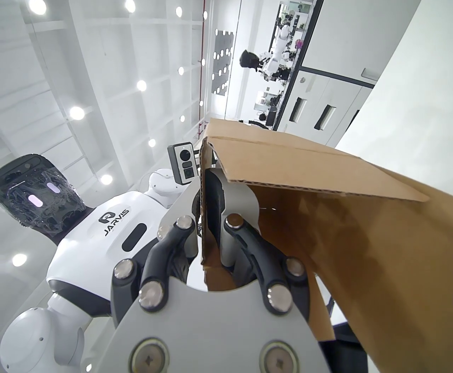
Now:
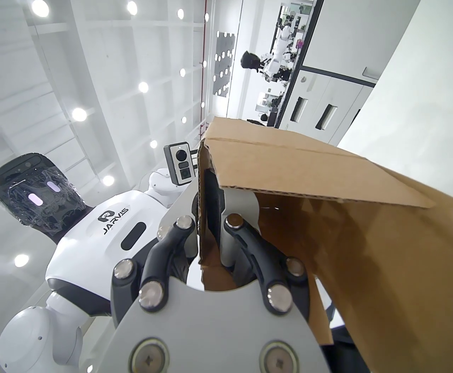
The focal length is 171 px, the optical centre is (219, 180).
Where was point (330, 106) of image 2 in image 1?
[328, 106]
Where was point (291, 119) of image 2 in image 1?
[290, 119]
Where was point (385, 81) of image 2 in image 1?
[384, 82]
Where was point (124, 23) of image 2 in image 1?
[122, 21]
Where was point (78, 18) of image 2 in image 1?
[75, 16]
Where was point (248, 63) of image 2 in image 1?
[247, 62]
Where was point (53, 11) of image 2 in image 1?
[51, 9]
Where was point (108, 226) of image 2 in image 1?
[109, 227]
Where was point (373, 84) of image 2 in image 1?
[372, 85]
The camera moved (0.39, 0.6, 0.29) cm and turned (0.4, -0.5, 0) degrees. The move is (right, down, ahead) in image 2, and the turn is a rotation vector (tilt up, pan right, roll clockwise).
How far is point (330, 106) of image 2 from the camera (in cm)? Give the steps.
Match in image 1: (328, 106)
Lens distortion: too large to triangulate
Depth ≈ 75.2 cm
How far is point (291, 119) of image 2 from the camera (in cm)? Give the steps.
Match in image 1: (290, 119)
Lens distortion: small
Without the rotation = (290, 119) rotated by (-0.4, 0.5, 0) degrees = (292, 120)
Disparity in x = 292 − 291 = 1 px, too small to triangulate
Depth ≈ 84.9 cm
